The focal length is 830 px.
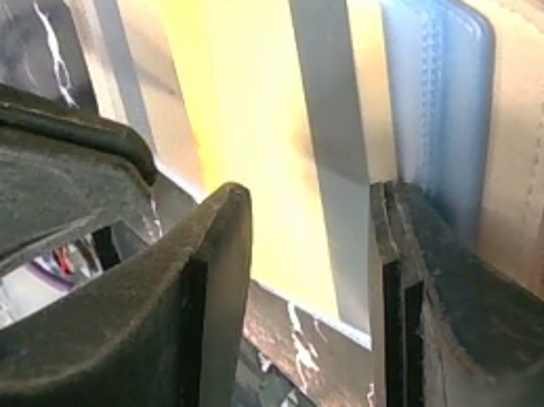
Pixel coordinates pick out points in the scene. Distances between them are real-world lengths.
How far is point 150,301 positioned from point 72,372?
0.087 feet

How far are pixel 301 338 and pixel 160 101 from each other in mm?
82

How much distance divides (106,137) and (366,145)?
0.193 ft

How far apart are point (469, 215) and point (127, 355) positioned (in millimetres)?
75

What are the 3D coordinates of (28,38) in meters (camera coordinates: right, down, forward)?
(-0.092, -0.063, 0.317)

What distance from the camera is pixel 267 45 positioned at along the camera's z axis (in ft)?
0.494

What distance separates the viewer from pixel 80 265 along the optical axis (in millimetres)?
420

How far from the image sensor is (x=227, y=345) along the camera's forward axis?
123mm

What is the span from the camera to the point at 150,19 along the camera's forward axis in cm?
19.3

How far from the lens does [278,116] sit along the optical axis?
0.161m

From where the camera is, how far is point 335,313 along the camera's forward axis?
191 mm

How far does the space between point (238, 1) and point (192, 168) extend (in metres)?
0.076

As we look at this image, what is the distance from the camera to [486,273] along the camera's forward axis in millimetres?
96

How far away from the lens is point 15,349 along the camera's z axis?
0.252 ft

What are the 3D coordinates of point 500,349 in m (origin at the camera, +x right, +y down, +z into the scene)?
(0.020, 0.013, 0.074)

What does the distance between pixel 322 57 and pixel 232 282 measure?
4.2 cm

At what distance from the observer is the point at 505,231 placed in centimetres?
12.9

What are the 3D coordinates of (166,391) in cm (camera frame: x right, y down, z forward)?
(-1.0, 1.8, 8.3)
